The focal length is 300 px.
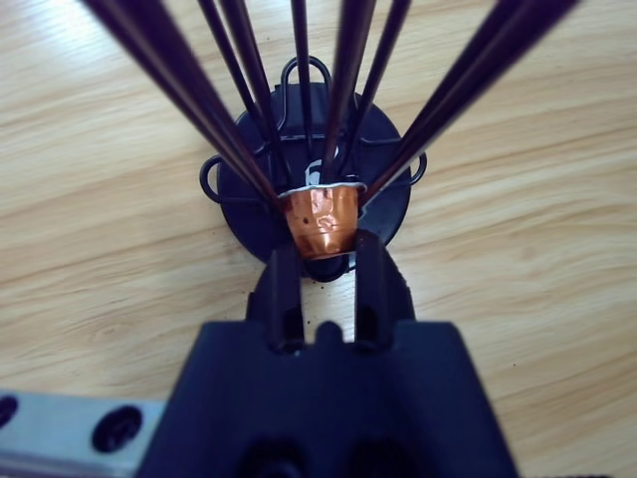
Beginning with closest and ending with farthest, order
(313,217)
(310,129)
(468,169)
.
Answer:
(313,217) → (310,129) → (468,169)

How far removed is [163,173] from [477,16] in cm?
21.4

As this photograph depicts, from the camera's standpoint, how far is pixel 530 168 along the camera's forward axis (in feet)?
0.599

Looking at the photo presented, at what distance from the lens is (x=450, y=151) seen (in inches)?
7.08

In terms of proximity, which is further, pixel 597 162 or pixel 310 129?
pixel 597 162

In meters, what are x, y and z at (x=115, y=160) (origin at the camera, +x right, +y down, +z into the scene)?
(-0.122, -0.054, 0.170)

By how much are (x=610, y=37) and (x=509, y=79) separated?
84 millimetres

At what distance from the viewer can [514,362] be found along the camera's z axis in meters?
0.183

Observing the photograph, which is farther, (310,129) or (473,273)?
(473,273)

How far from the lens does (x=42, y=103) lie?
6.58 inches

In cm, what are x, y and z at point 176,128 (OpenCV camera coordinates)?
(-8.7, -7.2, 17.2)

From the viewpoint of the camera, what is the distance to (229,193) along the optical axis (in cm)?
16.6

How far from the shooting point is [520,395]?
0.599ft

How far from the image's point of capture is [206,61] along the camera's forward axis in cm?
17.2

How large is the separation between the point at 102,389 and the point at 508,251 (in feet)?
0.838

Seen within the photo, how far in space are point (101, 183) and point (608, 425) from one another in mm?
351

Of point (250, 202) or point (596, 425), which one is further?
point (596, 425)

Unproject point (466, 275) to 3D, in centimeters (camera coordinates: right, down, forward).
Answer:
(8.5, 1.3, 18.1)

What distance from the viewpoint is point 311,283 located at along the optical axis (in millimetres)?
176

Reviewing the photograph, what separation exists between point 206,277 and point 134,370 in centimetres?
6.8

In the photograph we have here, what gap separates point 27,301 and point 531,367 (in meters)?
0.305

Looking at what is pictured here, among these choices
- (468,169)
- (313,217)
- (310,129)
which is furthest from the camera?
(468,169)

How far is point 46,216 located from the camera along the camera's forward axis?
6.60 inches
